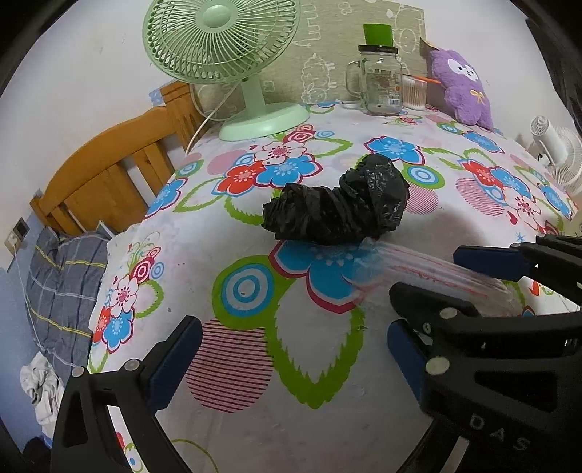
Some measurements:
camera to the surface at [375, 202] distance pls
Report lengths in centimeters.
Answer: Approx. 13.6 cm.
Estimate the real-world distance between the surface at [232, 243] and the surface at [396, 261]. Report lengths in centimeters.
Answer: Approx. 12.4 cm.
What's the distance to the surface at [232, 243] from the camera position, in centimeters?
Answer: Approx. 17.6 cm.
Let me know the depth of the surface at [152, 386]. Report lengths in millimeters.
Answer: Approx. 60 mm.
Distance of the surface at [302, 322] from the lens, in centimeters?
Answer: Approx. 12.5 cm.
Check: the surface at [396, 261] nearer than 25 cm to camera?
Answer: Yes.
